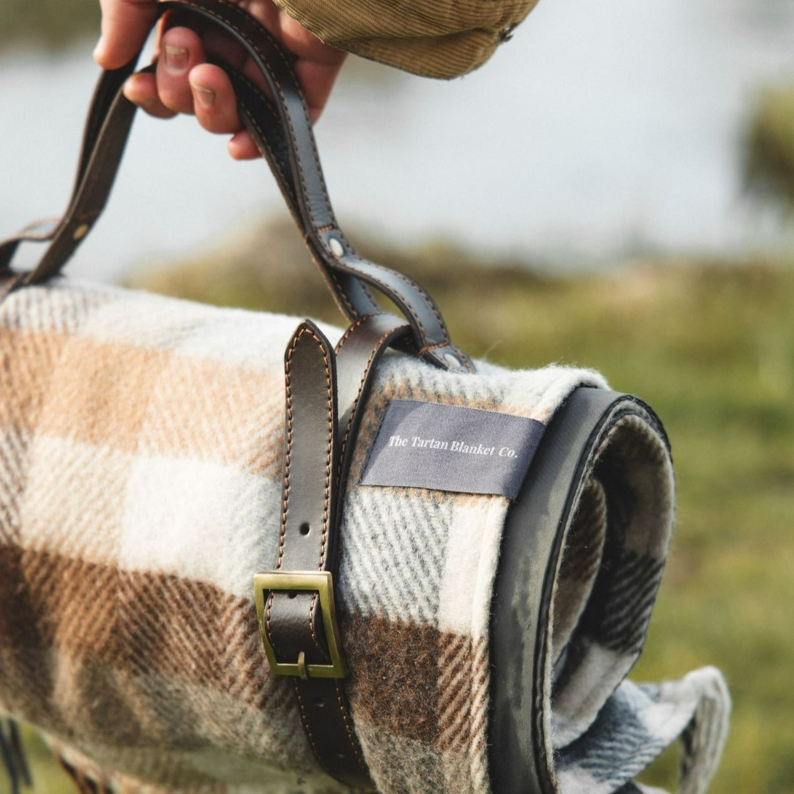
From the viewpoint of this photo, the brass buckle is 59.0cm away.
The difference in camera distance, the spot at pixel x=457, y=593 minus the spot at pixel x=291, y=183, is -10.0cm.
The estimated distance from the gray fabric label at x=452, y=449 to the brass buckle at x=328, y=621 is 8.0cm.
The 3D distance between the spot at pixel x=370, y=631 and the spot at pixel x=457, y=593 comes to 3.9cm.
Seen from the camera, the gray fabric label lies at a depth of 59.4cm.
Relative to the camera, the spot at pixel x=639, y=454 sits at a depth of 62.9cm.
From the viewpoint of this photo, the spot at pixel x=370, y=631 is 59.0cm away.
